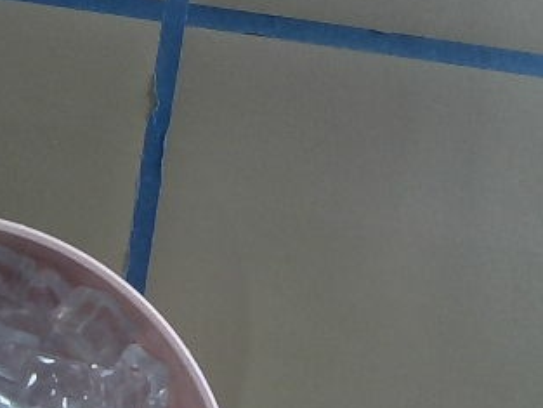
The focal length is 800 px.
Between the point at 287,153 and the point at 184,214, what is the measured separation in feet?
0.172

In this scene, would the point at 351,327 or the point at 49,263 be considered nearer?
the point at 49,263

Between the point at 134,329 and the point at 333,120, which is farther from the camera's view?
the point at 333,120

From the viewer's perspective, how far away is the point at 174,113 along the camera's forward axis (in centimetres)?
35.0

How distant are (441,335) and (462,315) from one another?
13mm

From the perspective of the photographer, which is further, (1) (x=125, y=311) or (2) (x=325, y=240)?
(2) (x=325, y=240)

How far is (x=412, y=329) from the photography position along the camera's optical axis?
1.178 ft

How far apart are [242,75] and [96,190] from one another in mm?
81

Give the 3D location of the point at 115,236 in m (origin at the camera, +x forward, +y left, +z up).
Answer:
(0.347, 0.068, -0.014)

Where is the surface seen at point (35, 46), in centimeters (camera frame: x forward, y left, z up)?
(34.5, 10.3, 6.9)

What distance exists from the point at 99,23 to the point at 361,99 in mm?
120

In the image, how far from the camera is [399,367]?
358 mm

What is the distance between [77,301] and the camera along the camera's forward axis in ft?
0.969

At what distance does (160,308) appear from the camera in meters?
0.349

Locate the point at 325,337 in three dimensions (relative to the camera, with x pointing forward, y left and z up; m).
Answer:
(0.355, -0.023, -0.059)

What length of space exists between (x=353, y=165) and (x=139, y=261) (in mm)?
103

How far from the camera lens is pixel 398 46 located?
1.180 feet

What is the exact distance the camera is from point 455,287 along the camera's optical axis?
361 mm

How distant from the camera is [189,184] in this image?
0.351 m

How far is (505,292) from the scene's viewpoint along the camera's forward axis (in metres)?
0.363
